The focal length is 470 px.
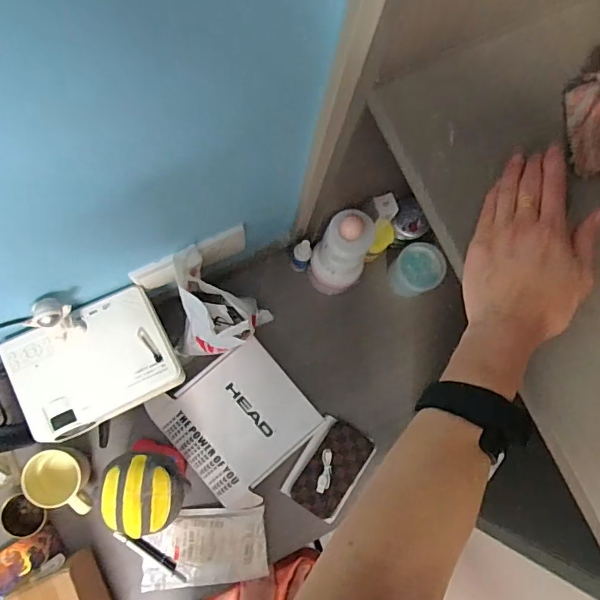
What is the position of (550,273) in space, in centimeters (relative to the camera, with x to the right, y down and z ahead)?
(17.6, -1.6, 34.2)

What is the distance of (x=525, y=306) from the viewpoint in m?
0.342

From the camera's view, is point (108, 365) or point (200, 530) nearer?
point (108, 365)

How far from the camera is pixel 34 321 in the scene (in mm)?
554

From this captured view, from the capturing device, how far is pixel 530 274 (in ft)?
1.130

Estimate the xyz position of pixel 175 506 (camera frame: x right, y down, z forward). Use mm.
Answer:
(-163, 271, 591)

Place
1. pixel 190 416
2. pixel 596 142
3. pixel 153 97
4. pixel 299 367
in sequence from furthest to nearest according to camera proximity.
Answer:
pixel 299 367, pixel 190 416, pixel 153 97, pixel 596 142

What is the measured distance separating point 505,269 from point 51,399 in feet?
1.876

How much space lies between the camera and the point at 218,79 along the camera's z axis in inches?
26.42

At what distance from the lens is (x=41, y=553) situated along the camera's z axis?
0.703 m

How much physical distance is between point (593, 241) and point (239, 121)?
1.709ft

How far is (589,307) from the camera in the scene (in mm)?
393

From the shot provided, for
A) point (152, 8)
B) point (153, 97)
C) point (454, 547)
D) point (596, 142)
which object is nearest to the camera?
point (454, 547)

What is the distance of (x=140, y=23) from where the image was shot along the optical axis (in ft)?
1.922

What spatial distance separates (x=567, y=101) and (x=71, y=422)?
25.69 inches

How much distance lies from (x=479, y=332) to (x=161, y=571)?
2.192 feet

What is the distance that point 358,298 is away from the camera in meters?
0.862

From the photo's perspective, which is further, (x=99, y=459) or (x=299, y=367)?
(x=299, y=367)

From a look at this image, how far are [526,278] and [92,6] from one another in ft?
1.736

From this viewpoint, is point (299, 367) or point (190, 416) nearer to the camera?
point (190, 416)

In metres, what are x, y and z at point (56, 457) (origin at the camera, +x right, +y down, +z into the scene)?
(-0.397, 0.260, 0.739)

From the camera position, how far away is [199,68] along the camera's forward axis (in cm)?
65.6

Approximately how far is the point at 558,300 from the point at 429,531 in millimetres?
191
